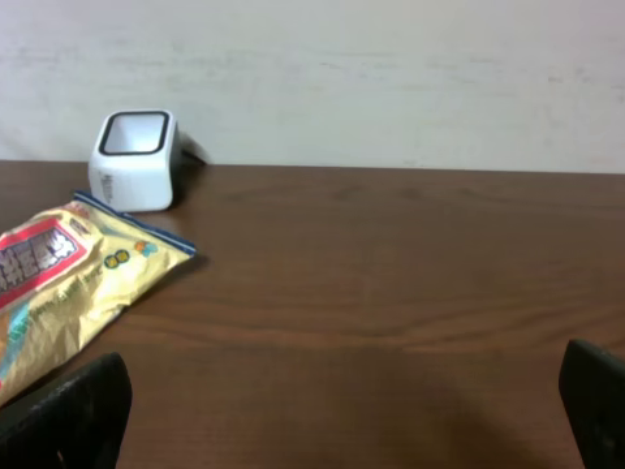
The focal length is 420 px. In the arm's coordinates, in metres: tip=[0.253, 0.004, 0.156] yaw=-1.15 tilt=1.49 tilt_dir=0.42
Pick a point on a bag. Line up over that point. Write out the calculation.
Bag: pixel (51, 302)
Spot straight below the gripper: below the picture
Offset right in the picture ≈ -0.201 m
Offset up in the picture ≈ 0.166 m
Picture right, in the arm's axes = (cos(yaw), sin(yaw)) = (cos(-1.15), sin(-1.15)) = (0.408, -0.913)
Picture up, in the arm's axes = (-sin(yaw), cos(yaw)) = (0.913, 0.408)
Move = offset right × picture right + offset up × picture up = -0.201 × (0.408, -0.913) + 0.166 × (0.913, 0.408) = (0.070, 0.251) m
Goal = tip + move = (0.253, 0.004) + (0.070, 0.251) = (0.323, 0.255) m
Distance to move = √(0.070² + 0.251²) = 0.261 m
Already lined up (within 0.02 m)? 0.261 ≥ 0.02, so no
